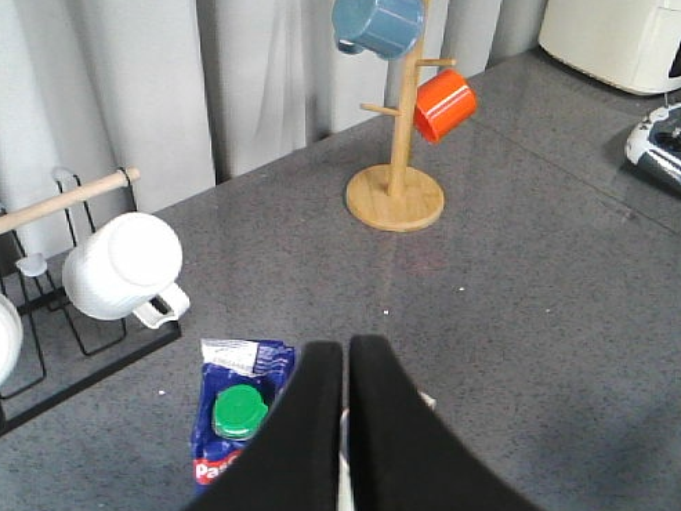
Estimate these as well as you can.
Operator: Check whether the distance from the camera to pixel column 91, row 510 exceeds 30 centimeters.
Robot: yes
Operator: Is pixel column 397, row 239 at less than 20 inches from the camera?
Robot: no
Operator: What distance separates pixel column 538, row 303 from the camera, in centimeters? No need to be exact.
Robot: 77
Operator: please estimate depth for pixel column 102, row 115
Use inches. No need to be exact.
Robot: 30
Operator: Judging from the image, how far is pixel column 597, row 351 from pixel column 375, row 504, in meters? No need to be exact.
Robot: 0.70
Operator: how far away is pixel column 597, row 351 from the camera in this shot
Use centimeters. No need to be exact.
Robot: 72
